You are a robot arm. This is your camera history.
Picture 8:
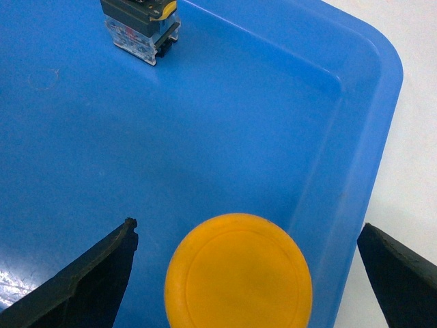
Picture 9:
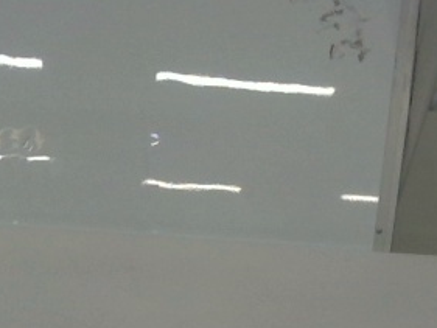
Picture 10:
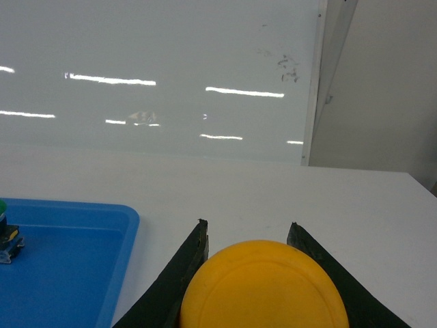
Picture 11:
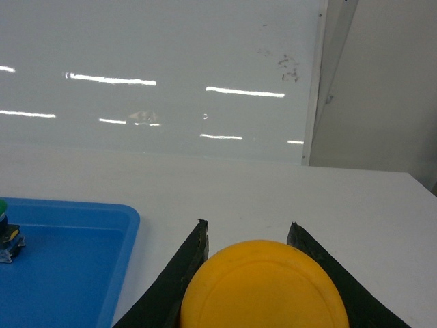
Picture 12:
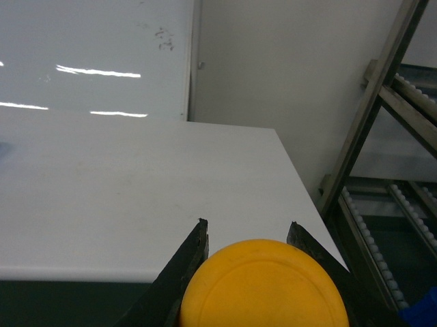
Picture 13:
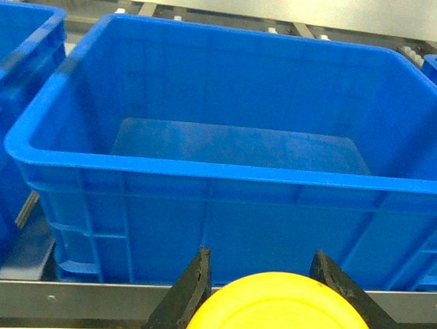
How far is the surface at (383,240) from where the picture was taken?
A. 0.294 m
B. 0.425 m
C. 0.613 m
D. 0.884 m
A
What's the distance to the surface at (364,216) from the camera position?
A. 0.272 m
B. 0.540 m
A
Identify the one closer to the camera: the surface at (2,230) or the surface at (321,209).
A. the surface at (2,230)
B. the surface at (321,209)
B
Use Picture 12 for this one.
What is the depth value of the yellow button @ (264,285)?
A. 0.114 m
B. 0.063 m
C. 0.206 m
B
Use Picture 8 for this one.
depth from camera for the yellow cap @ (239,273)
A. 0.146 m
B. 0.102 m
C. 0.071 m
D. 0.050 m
C
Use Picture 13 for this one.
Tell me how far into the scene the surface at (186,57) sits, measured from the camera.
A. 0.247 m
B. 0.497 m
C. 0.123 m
B
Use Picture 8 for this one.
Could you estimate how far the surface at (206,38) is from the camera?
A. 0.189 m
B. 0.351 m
A
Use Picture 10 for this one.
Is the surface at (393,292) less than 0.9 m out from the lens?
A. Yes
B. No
A
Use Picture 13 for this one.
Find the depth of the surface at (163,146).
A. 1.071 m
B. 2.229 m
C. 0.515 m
C
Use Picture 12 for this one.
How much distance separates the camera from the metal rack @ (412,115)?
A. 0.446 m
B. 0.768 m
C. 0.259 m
B
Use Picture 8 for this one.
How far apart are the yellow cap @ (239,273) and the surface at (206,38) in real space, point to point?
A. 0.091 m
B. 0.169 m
B
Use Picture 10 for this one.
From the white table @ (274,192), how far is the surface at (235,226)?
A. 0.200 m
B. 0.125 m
B
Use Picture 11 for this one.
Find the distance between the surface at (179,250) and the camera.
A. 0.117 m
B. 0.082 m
B
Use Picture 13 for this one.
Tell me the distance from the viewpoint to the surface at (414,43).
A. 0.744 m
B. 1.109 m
B
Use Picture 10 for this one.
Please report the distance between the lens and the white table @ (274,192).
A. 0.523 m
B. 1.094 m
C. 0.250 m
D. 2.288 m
A
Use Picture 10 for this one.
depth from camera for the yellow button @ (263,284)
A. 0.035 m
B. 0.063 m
B
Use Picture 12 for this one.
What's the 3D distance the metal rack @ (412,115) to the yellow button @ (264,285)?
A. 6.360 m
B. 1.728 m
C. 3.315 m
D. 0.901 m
D
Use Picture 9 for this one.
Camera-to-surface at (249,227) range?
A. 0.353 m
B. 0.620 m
B
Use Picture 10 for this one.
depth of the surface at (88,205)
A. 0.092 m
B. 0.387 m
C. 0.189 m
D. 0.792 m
B
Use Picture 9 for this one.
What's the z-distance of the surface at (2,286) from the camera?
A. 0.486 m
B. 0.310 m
A
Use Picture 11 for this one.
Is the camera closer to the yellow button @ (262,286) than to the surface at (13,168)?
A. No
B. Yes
B
